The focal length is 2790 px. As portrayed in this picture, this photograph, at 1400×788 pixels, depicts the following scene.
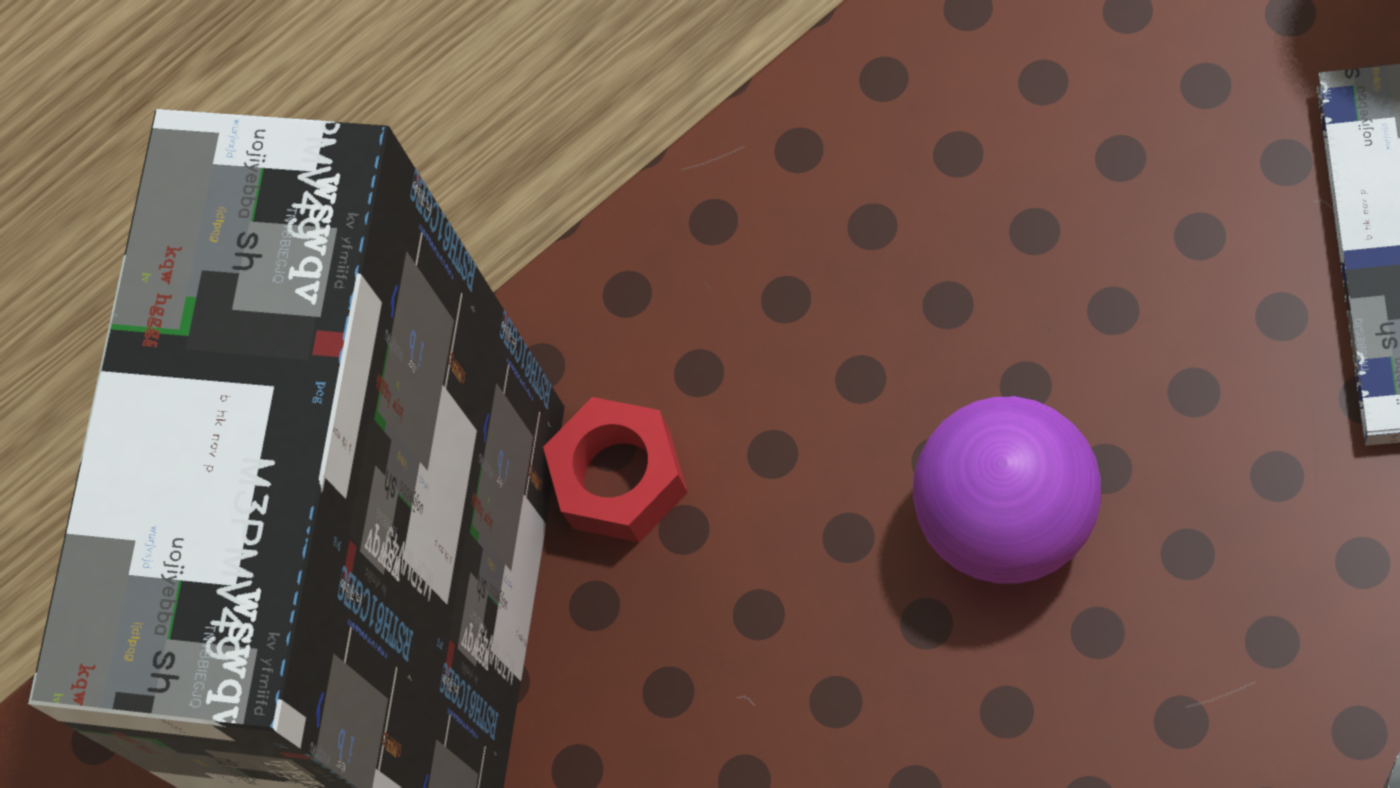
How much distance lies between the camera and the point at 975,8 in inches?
36.54

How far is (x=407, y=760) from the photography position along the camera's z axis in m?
0.758

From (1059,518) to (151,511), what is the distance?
282 millimetres

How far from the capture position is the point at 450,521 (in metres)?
0.780

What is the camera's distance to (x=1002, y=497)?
32.15 inches

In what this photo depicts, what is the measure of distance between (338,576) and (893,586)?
23.9 cm

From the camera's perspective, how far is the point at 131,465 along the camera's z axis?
2.210 ft

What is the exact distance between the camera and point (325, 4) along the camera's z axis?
201.0cm

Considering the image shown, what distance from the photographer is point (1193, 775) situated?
837 mm

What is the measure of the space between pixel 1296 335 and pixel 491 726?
279 millimetres

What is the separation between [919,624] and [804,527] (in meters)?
0.048

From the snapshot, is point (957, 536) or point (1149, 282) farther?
point (1149, 282)

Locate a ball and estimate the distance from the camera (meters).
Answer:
(1007, 490), 0.816 meters

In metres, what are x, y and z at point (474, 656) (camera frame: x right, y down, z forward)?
(-0.066, 0.077, 0.819)

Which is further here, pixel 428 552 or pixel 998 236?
pixel 998 236

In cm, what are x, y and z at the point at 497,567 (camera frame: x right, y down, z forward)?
(-6.1, 5.2, 83.6)

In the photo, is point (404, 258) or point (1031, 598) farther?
point (1031, 598)

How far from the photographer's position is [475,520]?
2.646ft
